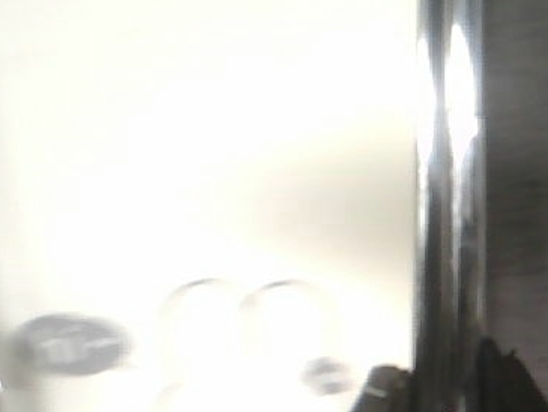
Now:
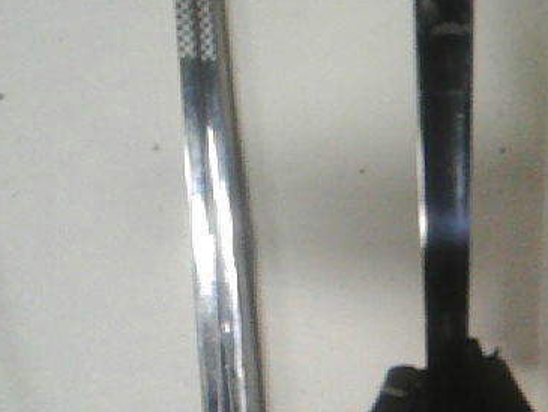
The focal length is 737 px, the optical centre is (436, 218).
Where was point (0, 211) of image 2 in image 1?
[15, 77]
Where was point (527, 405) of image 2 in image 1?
on the gripper
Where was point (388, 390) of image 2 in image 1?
on the gripper
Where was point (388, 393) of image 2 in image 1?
on the gripper
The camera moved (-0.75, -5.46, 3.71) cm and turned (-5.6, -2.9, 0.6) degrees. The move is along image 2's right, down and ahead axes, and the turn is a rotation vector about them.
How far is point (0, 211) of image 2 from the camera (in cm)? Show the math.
In image 1: (15, 77)
Lens distortion: small
With the camera's turn undone = (15, 77) rotated by (5.6, 2.9, -0.6) degrees = (52, 10)
Disparity in y = 10 − 211 = -201 px
Pixels from centre = 10 − 218 = -208 px
Depth = (focal length × move down − pixels from centre × move ahead) ÷ disparity = (737 × (-5.46) − (-208) × 3.71) ÷ (-201) = (-4024.02 − (-771.68)) ÷ (-201) = -3252.34 ÷ (-201) = 16.2 cm
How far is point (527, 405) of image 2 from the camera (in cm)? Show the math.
In image 1: it moves with the camera, so can't triangulate
Depth ≈ 9.8 cm
